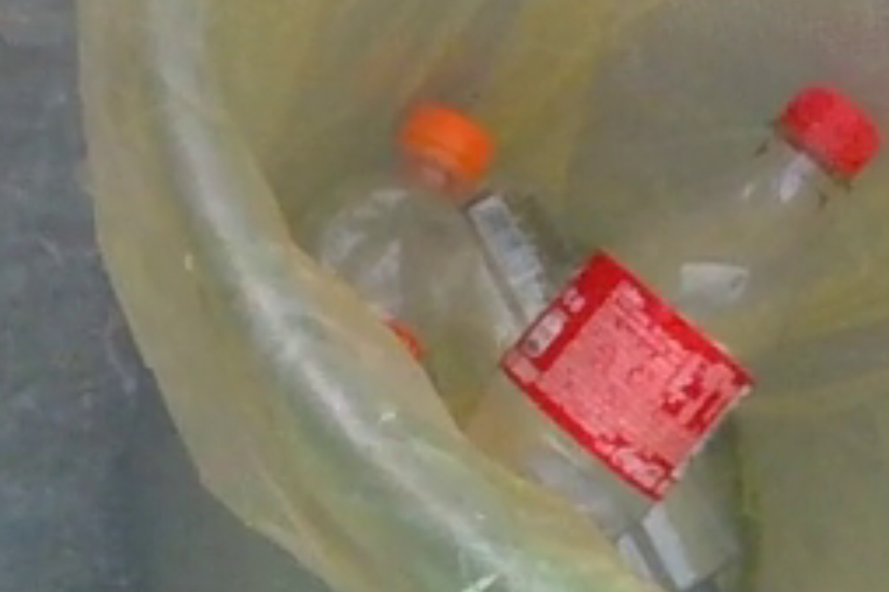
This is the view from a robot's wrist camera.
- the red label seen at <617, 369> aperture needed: 2.2 inches
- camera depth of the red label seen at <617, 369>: 15.0 inches
